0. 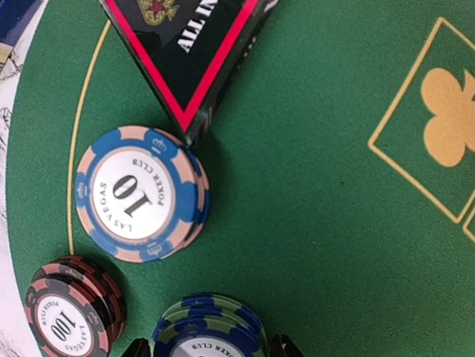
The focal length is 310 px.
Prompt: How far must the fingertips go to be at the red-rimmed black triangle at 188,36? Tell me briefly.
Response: Estimated at 9.9 centimetres.

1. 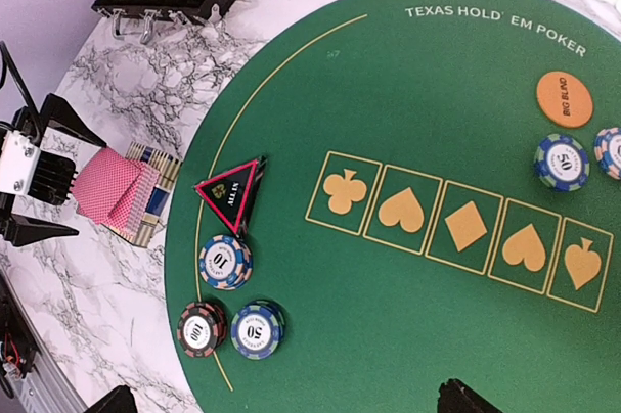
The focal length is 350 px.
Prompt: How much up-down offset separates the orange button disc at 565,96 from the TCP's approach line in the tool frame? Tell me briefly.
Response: Around 9.4 centimetres up, I think.

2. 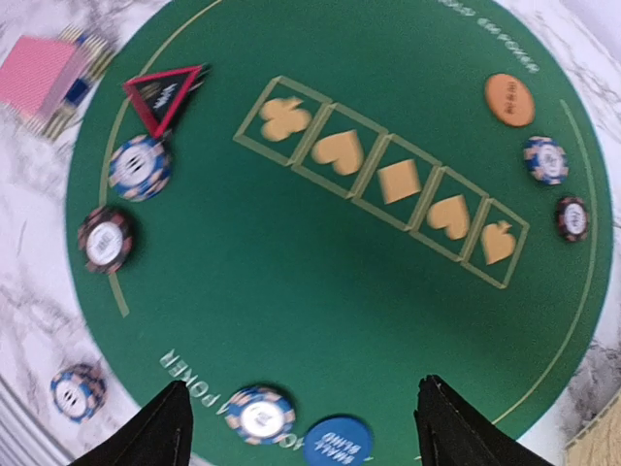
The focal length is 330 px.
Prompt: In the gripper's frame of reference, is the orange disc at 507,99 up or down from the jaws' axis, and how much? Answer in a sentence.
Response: You need 8.6 centimetres up.

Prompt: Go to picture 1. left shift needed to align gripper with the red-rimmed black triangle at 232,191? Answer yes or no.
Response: Yes.

